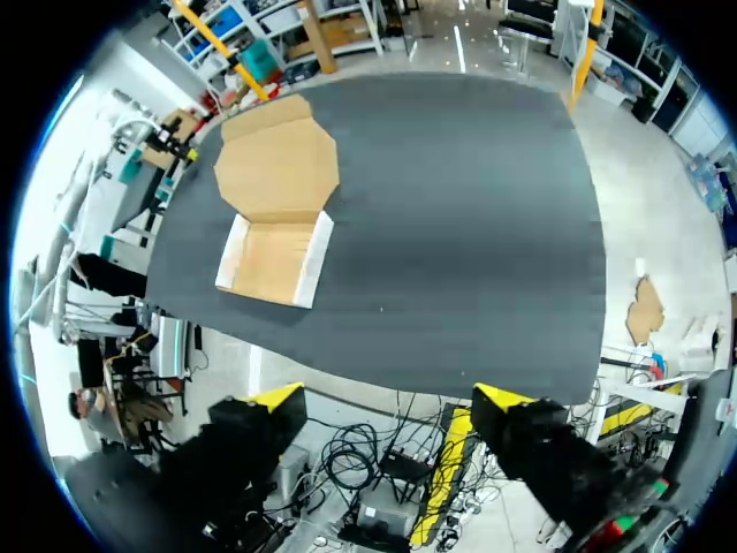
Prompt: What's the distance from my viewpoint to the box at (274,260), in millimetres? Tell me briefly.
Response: Looking through the camera, the box at (274,260) is about 385mm away.

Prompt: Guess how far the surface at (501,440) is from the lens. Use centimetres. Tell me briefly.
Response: The range from the camera to the surface at (501,440) is 7.1cm.

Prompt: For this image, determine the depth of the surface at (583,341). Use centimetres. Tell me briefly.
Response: The depth of the surface at (583,341) is 26.4cm.

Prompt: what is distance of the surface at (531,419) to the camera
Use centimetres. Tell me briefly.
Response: Seen from the camera, the surface at (531,419) lies at a depth of 6.3cm.

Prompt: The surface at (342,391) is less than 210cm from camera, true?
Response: yes

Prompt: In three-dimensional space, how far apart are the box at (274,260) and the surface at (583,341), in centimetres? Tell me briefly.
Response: Between the box at (274,260) and the surface at (583,341), the distance is 51.6cm.

